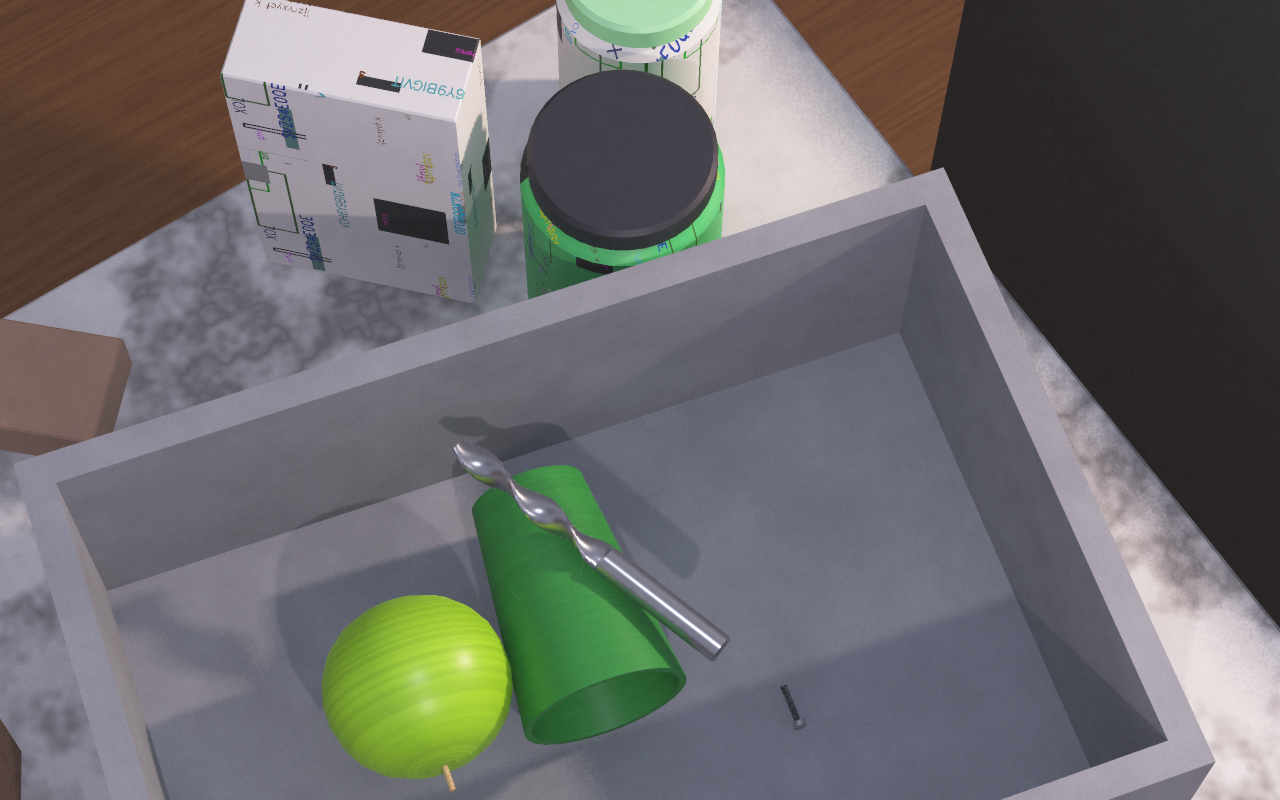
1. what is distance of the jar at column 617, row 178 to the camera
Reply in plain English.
Approximately 43.6 inches.
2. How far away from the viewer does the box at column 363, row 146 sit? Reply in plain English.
Close to 44.4 inches.
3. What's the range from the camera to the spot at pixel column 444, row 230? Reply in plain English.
About 46.4 inches from the camera.
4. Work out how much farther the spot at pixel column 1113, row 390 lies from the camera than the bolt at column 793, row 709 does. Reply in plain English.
22.0 inches, approximately.
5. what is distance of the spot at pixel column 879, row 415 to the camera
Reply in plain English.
Estimated at 47.8 inches.
